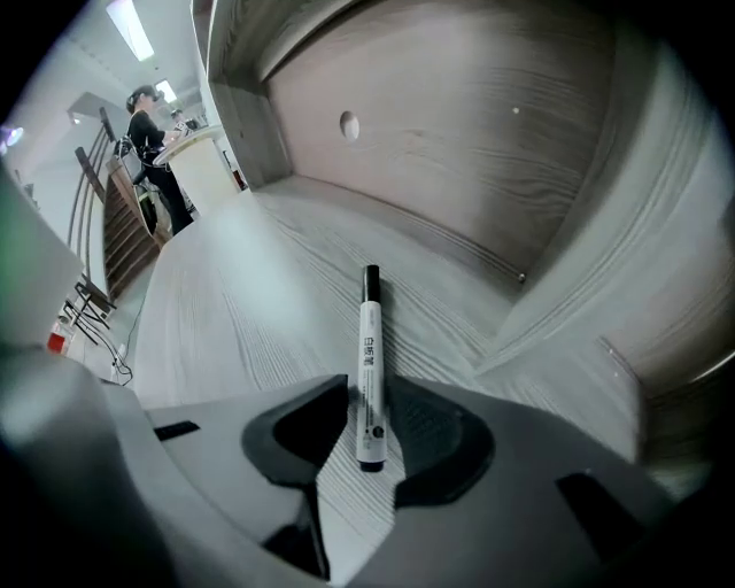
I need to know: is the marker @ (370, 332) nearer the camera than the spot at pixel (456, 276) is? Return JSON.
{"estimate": true}
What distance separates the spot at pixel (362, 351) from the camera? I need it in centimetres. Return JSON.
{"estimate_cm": 11.0}
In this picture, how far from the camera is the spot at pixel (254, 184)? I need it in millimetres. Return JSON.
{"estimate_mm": 381}
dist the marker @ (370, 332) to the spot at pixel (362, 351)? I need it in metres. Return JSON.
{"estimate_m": 0.014}
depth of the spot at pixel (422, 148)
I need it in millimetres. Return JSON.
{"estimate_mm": 131}
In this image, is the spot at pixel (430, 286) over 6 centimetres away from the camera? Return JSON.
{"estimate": true}
